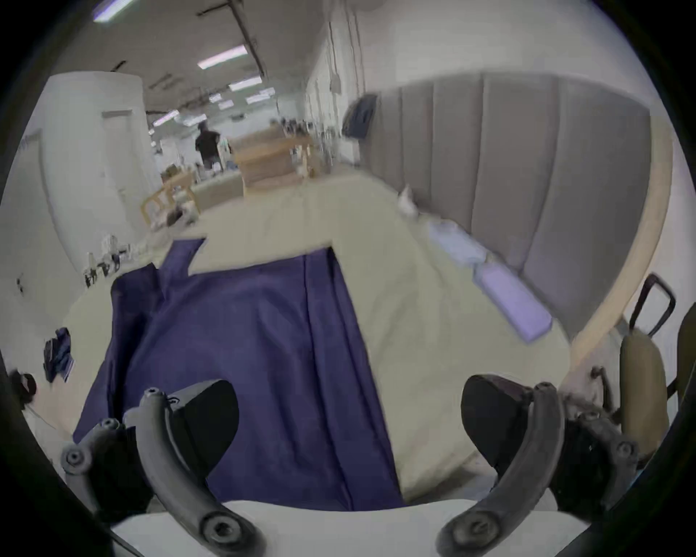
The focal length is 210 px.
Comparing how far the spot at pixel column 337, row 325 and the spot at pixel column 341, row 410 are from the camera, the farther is the spot at pixel column 337, row 325.
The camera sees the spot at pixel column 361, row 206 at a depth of 24in.
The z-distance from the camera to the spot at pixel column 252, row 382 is 9in.
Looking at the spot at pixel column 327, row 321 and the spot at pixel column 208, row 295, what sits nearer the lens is the spot at pixel column 327, row 321.
